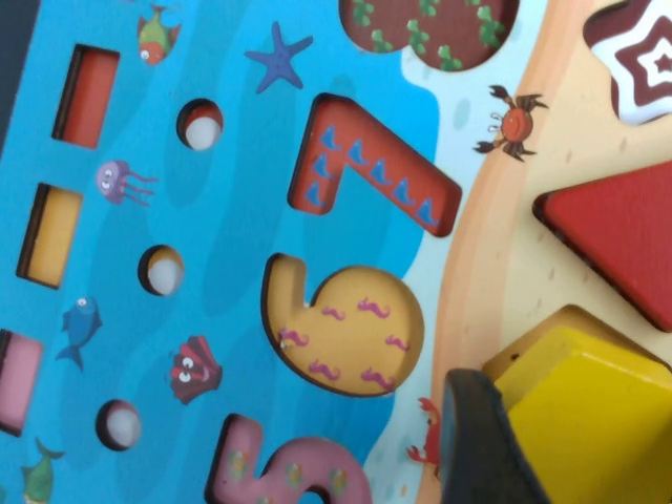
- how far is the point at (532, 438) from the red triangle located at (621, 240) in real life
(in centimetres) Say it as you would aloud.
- four centimetres
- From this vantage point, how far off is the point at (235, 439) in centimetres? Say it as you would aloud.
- fifteen centimetres
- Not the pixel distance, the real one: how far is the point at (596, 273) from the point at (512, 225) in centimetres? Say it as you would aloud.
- two centimetres
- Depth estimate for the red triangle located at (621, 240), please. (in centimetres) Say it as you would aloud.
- twelve centimetres
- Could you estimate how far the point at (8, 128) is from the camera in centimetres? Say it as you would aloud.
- seventeen centimetres
